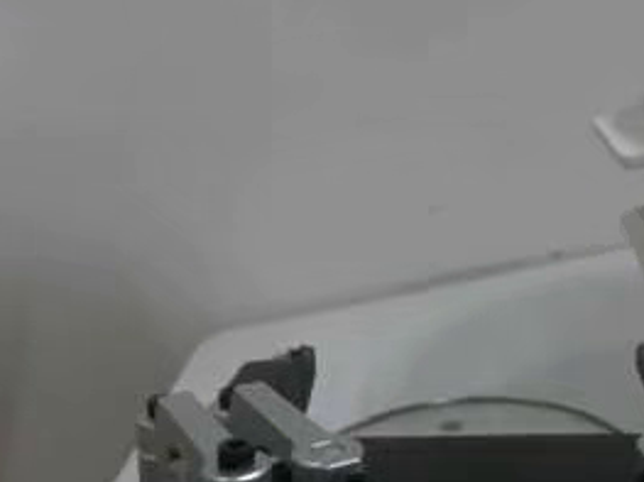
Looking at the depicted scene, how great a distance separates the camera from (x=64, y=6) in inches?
26.86

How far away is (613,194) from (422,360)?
23.4 cm

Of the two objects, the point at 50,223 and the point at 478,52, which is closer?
the point at 478,52

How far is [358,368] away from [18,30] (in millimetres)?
396

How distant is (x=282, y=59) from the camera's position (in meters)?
0.68

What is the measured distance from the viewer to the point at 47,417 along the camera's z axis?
0.83m

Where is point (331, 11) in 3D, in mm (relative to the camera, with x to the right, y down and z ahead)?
(9, -191, 659)

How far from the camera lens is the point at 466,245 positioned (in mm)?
725

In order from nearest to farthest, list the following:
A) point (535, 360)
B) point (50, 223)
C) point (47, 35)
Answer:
point (535, 360), point (47, 35), point (50, 223)

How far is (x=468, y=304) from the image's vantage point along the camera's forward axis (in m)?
0.69

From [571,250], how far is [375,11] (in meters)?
0.28

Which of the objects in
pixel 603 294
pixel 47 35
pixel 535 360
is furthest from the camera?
pixel 47 35

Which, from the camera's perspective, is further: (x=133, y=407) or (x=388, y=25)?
(x=133, y=407)

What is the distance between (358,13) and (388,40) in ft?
0.11

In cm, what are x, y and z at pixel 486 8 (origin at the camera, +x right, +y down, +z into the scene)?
(13.6, -19.2, 64.3)

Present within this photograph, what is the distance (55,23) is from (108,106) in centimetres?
7.9

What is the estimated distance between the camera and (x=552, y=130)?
26.54 inches

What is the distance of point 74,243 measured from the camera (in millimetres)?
762

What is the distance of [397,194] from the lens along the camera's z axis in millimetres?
714

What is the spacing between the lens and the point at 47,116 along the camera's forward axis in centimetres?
71.9

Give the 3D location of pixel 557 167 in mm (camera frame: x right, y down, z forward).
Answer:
(207, -64, 686)

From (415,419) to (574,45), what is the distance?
0.33 metres

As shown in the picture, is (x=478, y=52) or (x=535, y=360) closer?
(x=535, y=360)
